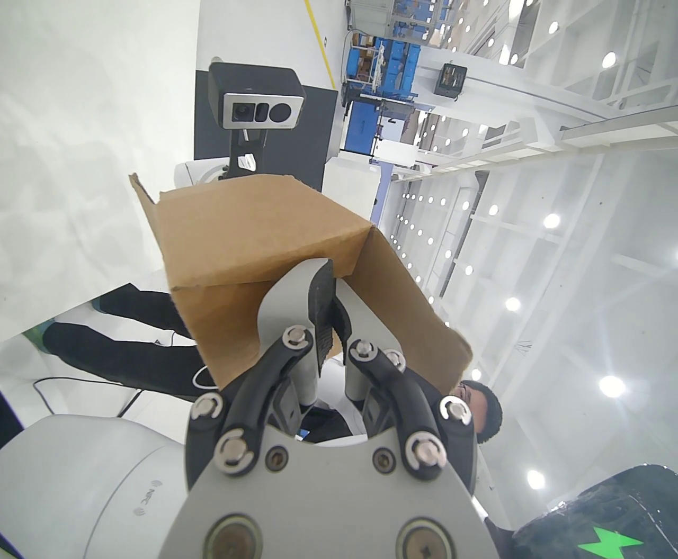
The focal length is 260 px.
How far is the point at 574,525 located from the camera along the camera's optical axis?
0.799 feet

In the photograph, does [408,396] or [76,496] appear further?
[76,496]

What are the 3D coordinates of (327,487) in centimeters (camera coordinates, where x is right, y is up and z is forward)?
(-0.1, -4.4, 5.3)

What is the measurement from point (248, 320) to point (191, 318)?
0.024 m

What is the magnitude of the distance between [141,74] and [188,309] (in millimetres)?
532

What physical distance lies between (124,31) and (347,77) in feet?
21.724

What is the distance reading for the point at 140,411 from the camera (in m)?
1.433

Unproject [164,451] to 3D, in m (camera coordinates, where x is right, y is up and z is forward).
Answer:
(-0.221, -0.224, 0.320)

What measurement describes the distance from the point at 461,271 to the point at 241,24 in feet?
19.591

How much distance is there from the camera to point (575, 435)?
2716 millimetres

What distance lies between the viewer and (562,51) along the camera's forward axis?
3896 millimetres

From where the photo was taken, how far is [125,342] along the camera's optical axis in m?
0.902

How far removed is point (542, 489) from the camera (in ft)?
8.894

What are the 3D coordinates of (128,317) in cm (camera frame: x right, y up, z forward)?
(-89.4, -15.1, 108.3)

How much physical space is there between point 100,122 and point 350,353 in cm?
51.3

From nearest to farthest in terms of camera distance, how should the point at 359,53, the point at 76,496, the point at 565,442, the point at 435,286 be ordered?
1. the point at 76,496
2. the point at 565,442
3. the point at 359,53
4. the point at 435,286

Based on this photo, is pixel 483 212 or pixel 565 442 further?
pixel 483 212

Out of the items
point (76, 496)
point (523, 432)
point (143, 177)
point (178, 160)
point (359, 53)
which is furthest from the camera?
point (359, 53)

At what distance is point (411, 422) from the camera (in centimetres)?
6.4

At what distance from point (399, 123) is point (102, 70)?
6973mm

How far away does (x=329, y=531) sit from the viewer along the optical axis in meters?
0.047

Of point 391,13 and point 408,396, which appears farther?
point 391,13

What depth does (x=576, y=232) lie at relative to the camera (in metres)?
3.797
